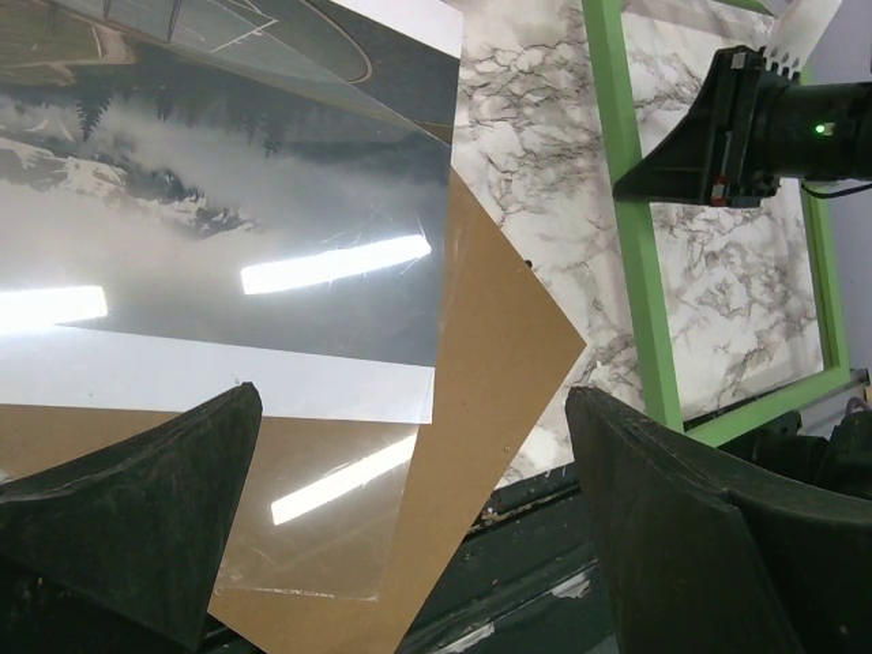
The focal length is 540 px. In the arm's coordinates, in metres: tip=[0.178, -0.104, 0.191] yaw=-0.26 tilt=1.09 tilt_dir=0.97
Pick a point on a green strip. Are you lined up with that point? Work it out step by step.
Green strip: pixel (606, 44)
Spot straight below the gripper: (257, 398)
Offset right in the picture ≈ 0.264 m
Offset up in the picture ≈ 0.291 m
Picture right, in the arm's axes = (cos(yaw), sin(yaw)) = (cos(-0.26), sin(-0.26)) = (0.966, -0.257)
Picture up, in the arm's axes = (-sin(yaw), cos(yaw)) = (0.257, 0.966)
Move = offset right * picture right + offset up * picture up = 0.264 * (0.966, -0.257) + 0.291 * (0.257, 0.966) = (0.330, 0.213) m
Goal = tip + move = (0.178, -0.104) + (0.330, 0.213) = (0.508, 0.109) m
Length of the move = sqrt(0.330^2 + 0.213^2) = 0.393 m
Lined up (within 0.02 m)? 0.393 >= 0.02, so no
